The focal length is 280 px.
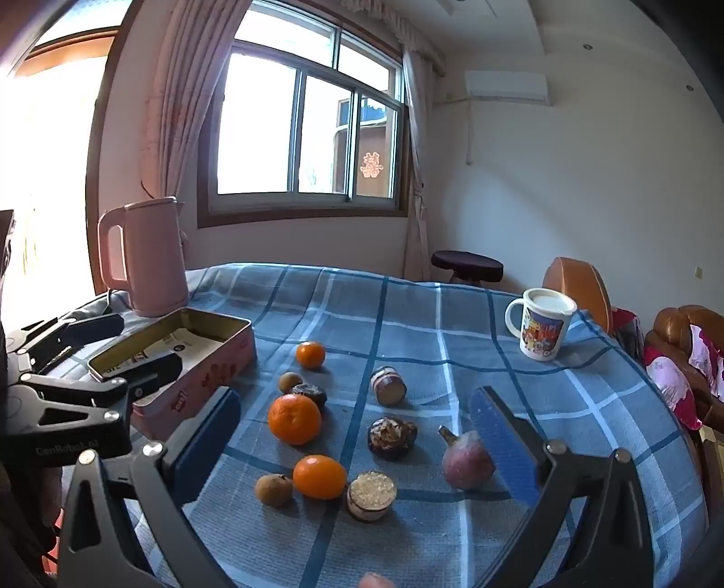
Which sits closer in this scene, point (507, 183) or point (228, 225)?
point (228, 225)

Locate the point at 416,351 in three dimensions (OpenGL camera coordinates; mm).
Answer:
(92, -61, -394)

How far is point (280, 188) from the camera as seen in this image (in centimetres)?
151.3

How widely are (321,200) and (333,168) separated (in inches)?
11.32

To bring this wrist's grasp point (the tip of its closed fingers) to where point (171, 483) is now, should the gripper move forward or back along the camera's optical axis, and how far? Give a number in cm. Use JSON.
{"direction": "back", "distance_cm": 7.6}

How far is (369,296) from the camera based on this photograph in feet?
1.676

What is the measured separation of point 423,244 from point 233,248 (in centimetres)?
178.1

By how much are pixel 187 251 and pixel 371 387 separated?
1.086 meters

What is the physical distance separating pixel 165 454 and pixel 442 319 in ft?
1.526

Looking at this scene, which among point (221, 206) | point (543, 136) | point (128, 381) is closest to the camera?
point (128, 381)

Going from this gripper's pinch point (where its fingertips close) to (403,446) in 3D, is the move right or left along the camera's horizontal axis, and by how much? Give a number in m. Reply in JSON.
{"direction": "right", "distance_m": 0.041}

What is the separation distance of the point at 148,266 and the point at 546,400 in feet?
2.256

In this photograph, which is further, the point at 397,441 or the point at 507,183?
the point at 507,183

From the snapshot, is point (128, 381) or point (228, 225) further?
point (228, 225)

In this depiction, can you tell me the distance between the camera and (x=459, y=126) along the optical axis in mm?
2089

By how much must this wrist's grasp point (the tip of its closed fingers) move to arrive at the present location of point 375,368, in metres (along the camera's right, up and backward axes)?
(0.027, -0.040, -0.225)

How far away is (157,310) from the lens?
17.50 inches

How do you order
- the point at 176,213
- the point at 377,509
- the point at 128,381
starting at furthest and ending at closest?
1. the point at 176,213
2. the point at 377,509
3. the point at 128,381

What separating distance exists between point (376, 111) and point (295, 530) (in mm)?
2531

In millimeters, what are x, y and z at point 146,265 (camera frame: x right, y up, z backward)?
(-395, 85, -417)

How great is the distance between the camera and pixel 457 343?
16.69 inches

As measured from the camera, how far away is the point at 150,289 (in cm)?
43.1

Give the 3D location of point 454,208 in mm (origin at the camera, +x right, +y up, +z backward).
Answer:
(973, 975, -2428)

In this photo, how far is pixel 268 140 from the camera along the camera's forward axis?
132.5cm

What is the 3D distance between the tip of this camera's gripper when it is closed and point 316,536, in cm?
12.7

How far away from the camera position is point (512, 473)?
0.067 metres

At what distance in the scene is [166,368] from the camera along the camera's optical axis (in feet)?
0.414
